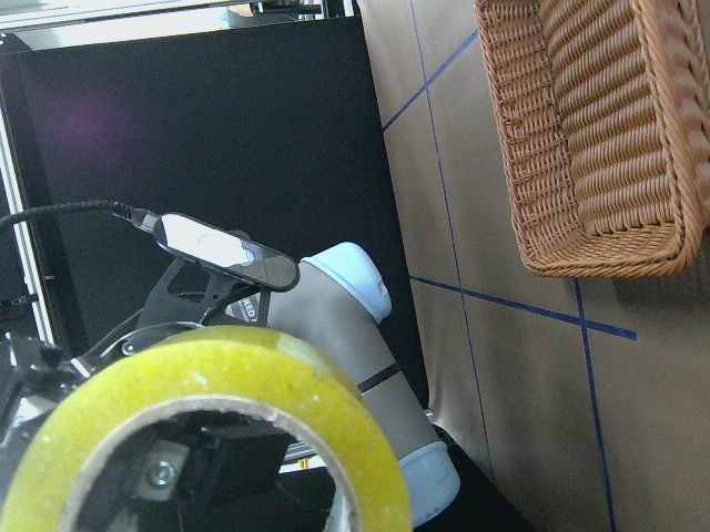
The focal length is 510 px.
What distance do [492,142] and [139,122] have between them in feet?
3.08

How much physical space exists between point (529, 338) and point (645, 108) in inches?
15.90

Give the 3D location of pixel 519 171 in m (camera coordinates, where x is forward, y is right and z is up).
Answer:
(0.560, 0.178, 0.102)

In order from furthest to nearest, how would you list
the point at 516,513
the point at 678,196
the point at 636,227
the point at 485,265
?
the point at 516,513 > the point at 485,265 > the point at 636,227 > the point at 678,196

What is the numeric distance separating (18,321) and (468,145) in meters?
1.12

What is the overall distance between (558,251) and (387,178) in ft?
2.85

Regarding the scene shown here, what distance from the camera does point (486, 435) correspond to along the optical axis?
1033 mm

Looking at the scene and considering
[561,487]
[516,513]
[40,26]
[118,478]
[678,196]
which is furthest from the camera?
[40,26]

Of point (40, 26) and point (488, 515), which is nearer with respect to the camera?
point (488, 515)

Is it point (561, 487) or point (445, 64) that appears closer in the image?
point (561, 487)

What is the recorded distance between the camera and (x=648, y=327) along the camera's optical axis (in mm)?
495

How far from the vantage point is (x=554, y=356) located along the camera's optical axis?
27.28 inches

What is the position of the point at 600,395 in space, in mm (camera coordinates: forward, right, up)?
(600, 286, -153)

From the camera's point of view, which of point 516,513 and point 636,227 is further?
point 516,513

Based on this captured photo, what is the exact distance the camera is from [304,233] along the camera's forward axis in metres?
1.36

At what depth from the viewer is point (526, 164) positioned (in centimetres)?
55.8

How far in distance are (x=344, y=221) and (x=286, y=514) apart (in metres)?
1.16

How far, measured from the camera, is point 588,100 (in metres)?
0.50

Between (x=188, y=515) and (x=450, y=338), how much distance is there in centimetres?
99.6

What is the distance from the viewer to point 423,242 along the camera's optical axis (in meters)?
1.20

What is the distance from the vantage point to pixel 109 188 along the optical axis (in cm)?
128.8

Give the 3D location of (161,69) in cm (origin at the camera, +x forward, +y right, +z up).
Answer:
(128.9, -49.0, 49.1)

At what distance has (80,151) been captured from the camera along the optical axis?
1.27 meters
